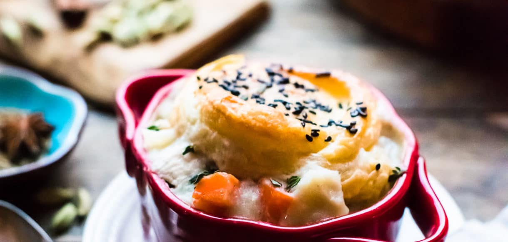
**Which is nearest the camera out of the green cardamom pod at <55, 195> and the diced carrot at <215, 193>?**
The diced carrot.

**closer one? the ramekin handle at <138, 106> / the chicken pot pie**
The chicken pot pie.

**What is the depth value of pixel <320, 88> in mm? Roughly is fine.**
287 mm.

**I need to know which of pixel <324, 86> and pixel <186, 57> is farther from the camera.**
Pixel <186, 57>.

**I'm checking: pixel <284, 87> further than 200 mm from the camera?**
Yes.

